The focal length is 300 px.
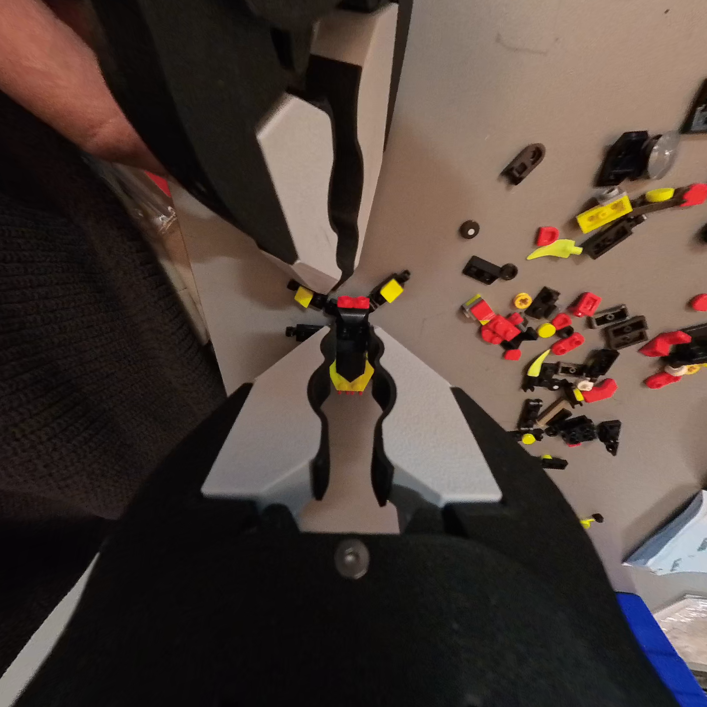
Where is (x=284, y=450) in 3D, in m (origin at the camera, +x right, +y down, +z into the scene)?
(-0.017, 0.024, 0.073)

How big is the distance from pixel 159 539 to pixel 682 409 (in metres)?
0.272

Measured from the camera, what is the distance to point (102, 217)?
0.157m

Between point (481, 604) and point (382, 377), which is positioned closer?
point (481, 604)

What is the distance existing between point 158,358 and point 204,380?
3.2 centimetres

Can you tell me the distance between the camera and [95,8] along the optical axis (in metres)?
0.037

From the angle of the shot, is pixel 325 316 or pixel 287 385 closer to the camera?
pixel 287 385

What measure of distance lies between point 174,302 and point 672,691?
529 millimetres

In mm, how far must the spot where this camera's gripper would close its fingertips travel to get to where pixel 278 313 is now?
53

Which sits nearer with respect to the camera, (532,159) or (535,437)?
(532,159)

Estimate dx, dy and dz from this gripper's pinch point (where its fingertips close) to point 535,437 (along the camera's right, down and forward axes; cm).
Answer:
(12.8, 7.3, 5.5)

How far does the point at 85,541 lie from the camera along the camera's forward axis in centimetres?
20.6

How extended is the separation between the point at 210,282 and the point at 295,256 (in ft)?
0.335

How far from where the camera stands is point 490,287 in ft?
0.506

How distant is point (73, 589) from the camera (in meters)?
1.125

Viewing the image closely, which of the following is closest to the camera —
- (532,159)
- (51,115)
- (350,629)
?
(350,629)

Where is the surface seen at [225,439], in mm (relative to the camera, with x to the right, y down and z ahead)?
(-33, 22, 76)

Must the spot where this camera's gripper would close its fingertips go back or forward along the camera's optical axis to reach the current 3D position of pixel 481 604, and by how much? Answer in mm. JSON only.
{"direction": "back", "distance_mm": 108}

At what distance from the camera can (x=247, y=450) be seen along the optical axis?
0.240ft

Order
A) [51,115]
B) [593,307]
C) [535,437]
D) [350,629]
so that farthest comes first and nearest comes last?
[535,437] → [593,307] → [51,115] → [350,629]

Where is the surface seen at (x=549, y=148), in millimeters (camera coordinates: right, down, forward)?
(79, -82, 119)

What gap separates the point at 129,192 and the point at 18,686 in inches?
45.65

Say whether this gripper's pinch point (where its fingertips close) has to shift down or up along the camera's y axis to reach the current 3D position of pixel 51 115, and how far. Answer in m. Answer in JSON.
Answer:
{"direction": "up", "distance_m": 0.039}

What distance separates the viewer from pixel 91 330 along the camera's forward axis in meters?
0.157

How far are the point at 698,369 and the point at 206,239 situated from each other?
0.276 m

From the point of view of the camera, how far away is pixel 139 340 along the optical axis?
0.178 m

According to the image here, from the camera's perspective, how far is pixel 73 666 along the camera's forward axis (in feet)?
0.137
